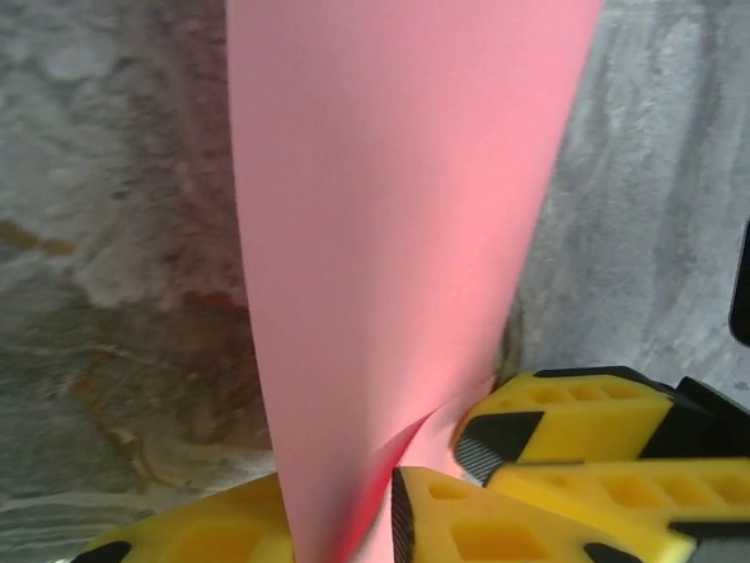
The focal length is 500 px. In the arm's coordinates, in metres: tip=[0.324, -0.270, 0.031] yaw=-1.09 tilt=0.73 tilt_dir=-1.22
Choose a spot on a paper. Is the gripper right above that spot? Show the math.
Paper: pixel (394, 230)
Spot straight below the gripper: (343, 481)
Offset right in the image ≈ 0.020 m
Offset up in the image ≈ 0.043 m
Image right, in the arm's axes = (cos(yaw), sin(yaw)) = (cos(-1.09), sin(-1.09)) = (0.462, -0.887)
Image up, in the arm's axes = (-sin(yaw), cos(yaw)) = (0.887, 0.462)
Move = offset right · image right + offset up · image up = 0.020 · (0.462, -0.887) + 0.043 · (0.887, 0.462) = (0.047, 0.002) m
New position = tip + move = (0.324, -0.270) + (0.047, 0.002) = (0.371, -0.268) m
Length of the move = √(0.047² + 0.002²) = 0.047 m
Lined up (within 0.02 m)? 0.047 ≥ 0.02, so no
